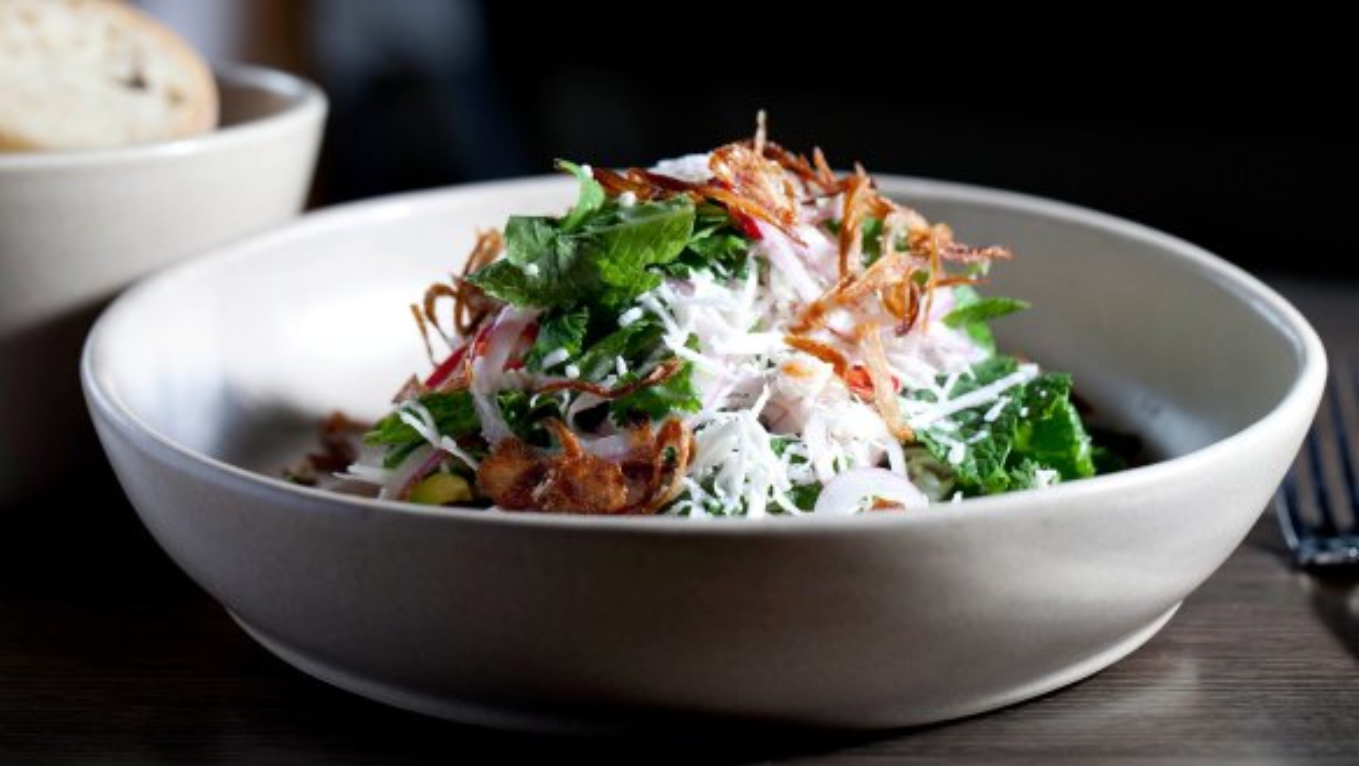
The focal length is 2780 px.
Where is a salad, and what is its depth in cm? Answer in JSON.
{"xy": [722, 357], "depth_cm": 47.5}
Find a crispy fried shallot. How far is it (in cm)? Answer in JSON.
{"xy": [589, 473], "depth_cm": 45.3}
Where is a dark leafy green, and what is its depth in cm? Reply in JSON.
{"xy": [587, 250], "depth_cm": 48.4}
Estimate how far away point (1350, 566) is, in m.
0.524
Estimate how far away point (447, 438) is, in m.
0.478
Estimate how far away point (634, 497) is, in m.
0.453
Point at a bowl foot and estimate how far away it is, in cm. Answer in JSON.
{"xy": [662, 722], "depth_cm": 42.8}
